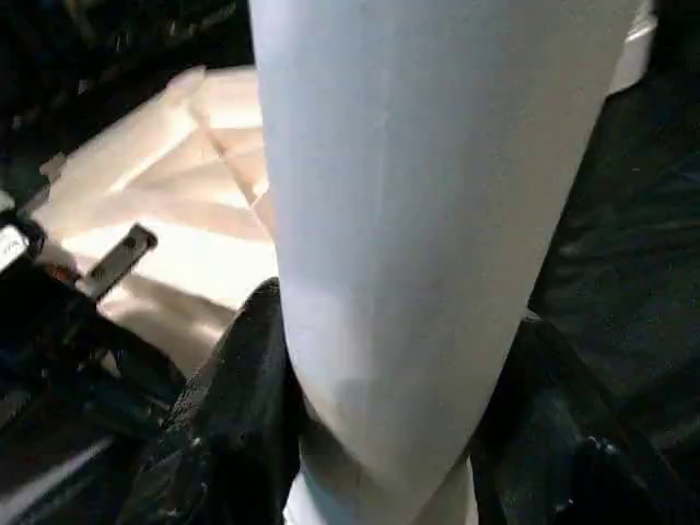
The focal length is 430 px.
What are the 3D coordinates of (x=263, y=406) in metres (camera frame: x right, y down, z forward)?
(-0.012, 0.021, 0.063)

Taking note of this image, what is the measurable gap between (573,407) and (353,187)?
4.7 cm

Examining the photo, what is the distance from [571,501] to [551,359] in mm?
21

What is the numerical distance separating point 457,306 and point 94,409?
21.7 centimetres

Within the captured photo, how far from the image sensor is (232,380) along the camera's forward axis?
0.217ft

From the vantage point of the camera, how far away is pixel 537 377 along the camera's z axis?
6.9cm

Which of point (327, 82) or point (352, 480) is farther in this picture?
point (352, 480)

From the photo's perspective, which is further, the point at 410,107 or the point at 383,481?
the point at 383,481

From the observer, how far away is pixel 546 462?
0.065m

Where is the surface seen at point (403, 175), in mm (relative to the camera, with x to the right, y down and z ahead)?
(6, -9, 45)

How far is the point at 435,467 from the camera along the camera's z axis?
3.03 inches

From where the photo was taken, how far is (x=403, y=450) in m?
0.071

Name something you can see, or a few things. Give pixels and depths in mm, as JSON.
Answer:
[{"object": "leg", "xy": [438, 218], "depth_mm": 47}]

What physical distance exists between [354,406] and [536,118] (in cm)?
4.7

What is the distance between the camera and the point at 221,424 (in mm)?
59

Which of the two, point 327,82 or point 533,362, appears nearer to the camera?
point 327,82

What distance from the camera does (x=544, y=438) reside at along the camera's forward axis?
66mm

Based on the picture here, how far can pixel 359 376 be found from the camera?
6.3cm
